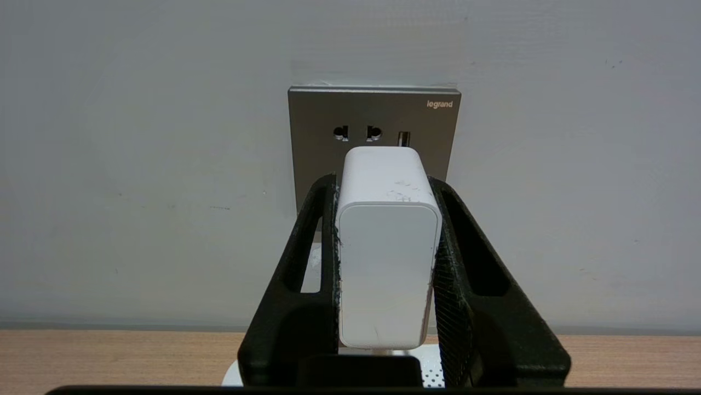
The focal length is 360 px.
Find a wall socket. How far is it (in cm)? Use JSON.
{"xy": [317, 148], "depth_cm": 17.8}
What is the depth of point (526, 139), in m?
0.186
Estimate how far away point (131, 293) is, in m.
0.234
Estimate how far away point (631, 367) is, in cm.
24.8
